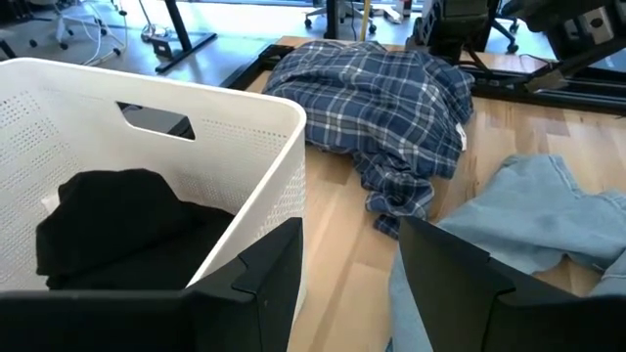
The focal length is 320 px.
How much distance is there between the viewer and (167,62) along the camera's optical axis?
2.821 m

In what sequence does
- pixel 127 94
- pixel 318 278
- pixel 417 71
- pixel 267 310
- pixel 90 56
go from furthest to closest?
pixel 90 56 → pixel 417 71 → pixel 318 278 → pixel 127 94 → pixel 267 310

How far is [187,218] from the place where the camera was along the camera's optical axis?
0.824 ft

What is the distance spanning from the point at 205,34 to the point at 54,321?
3.601 m

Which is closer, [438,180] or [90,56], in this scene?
[438,180]

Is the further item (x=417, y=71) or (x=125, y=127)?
(x=417, y=71)

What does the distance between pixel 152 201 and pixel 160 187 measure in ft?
0.044

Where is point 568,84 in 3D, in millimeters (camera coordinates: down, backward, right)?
(-170, -560, 453)

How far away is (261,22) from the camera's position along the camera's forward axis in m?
3.246

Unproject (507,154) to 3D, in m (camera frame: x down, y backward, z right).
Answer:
(-0.039, -0.473, 0.288)

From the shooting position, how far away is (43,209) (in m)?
0.327

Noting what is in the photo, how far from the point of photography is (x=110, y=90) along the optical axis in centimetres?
26.6

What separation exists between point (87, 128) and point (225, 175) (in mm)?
162

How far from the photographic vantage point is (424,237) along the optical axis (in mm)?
84

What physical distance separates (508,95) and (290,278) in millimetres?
621

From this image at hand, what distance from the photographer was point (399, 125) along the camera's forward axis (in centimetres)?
39.3

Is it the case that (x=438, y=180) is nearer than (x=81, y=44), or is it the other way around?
(x=438, y=180)

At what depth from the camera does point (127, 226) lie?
0.224m

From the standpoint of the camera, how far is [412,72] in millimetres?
434

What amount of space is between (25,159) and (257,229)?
0.962 feet

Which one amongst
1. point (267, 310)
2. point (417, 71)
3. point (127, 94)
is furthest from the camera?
point (417, 71)

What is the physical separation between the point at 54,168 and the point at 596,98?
78.7 cm

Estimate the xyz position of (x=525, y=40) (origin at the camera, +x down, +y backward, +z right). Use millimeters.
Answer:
(-1115, -2511, 1684)
